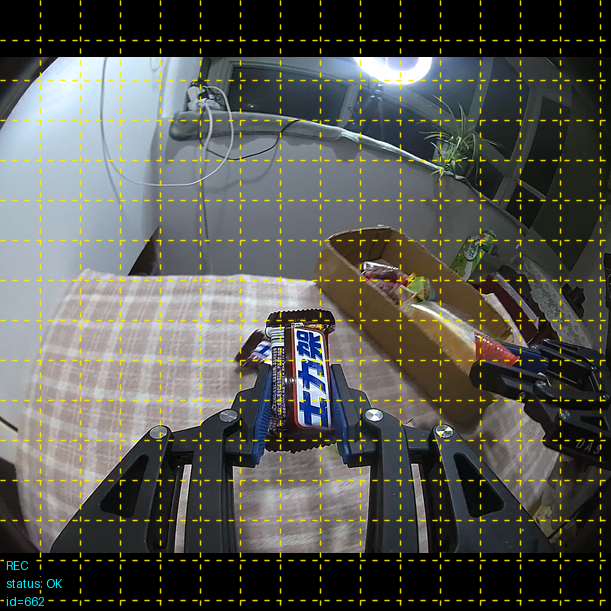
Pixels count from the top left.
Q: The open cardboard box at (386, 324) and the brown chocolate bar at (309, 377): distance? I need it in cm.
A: 14.2
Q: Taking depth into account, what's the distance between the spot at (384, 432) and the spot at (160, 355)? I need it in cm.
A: 19.2
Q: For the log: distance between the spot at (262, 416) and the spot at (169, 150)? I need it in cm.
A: 63.0
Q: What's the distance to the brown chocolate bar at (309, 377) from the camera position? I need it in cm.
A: 10.4
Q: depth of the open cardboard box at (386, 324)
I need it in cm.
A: 22.1
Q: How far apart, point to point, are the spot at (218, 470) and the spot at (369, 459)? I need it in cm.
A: 4.7
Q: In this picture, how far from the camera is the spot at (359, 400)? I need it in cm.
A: 8.9
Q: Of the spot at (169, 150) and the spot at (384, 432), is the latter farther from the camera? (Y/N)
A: N.
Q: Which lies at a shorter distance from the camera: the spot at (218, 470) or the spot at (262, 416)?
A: spot at (218, 470)
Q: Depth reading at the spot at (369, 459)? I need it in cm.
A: 6.4
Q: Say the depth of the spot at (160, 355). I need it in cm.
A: 18.1
